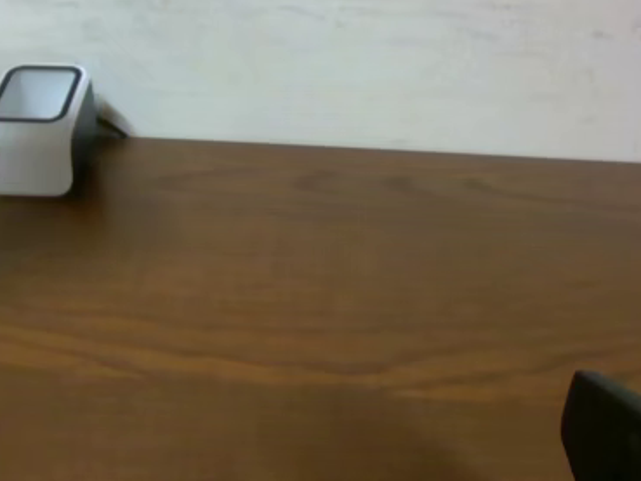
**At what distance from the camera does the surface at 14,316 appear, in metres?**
0.348m from the camera.

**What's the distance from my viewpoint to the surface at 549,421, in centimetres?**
31.6cm.

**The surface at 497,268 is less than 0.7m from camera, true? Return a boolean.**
true

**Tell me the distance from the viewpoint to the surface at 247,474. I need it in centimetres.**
The camera is 27.1cm from the surface at 247,474.

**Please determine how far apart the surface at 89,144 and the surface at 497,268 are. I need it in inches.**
approx 15.0in

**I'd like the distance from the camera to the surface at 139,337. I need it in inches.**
Around 13.5in.

